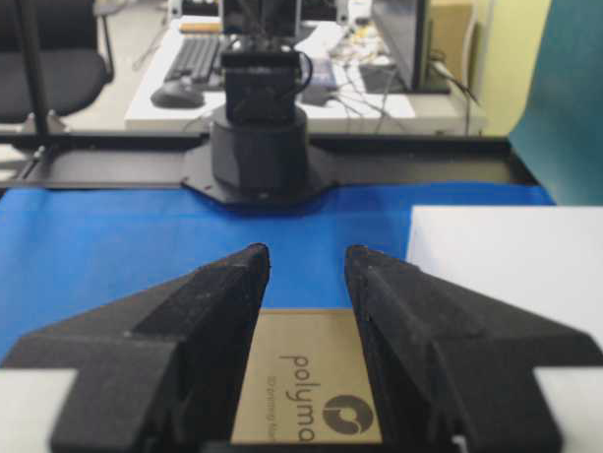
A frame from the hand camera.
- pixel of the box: (305,384)
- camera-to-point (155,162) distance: 57.8 cm
